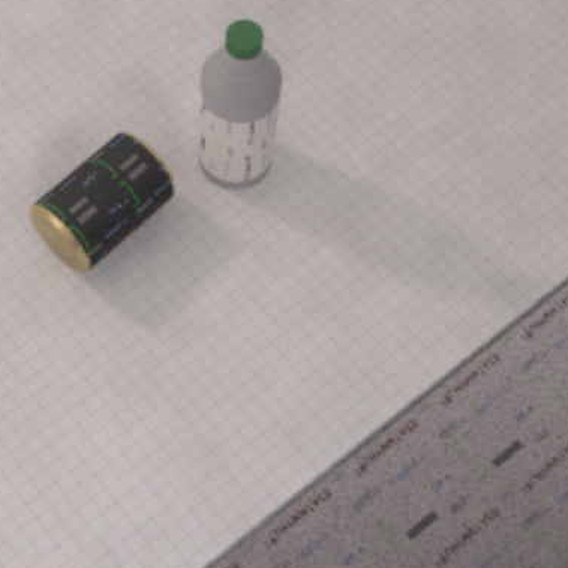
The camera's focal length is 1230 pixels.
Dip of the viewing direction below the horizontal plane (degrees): 64
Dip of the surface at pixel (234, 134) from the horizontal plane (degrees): 90
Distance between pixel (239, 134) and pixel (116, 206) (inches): 4.7
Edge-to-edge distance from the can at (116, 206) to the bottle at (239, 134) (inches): 1.6
